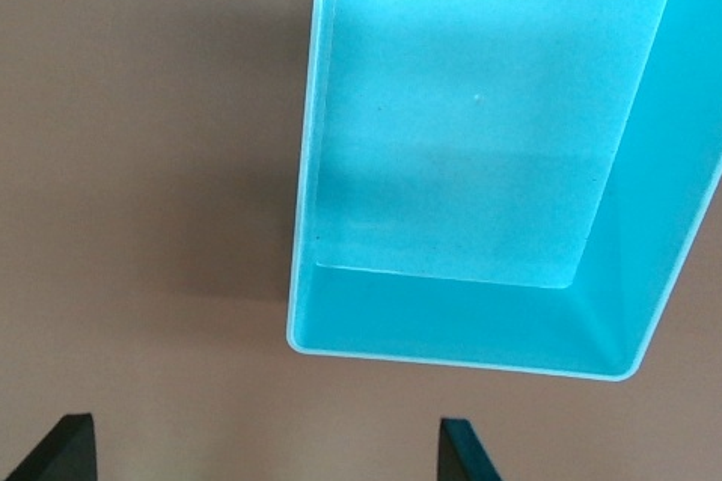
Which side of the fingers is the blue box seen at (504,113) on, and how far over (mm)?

152mm right, more or less.

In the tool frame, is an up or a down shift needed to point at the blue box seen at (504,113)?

The gripper should go up.

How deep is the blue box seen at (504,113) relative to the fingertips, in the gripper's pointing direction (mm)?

268mm ahead.

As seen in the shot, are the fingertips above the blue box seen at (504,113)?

No.

